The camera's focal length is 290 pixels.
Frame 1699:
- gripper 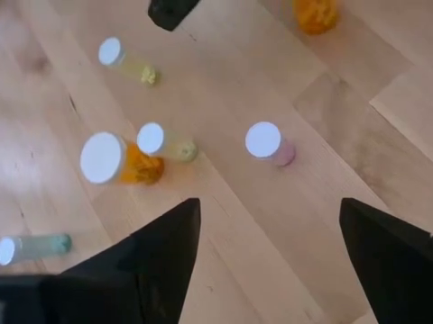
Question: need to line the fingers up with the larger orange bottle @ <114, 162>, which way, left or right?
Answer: Left.

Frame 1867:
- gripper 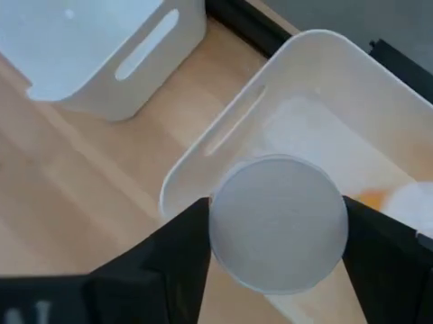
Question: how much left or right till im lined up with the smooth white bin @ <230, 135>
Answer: Left: 2.1cm.

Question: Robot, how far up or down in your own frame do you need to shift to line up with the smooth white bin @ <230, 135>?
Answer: Up: 0.4cm.

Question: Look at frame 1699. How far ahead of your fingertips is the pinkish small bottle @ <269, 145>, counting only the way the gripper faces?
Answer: 10.0cm.

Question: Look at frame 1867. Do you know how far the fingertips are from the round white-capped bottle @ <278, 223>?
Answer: 1.5cm.

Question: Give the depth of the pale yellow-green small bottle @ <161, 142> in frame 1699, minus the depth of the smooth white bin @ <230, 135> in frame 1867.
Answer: 4.2cm.

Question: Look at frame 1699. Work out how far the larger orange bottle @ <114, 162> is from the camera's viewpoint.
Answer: 24.0cm.

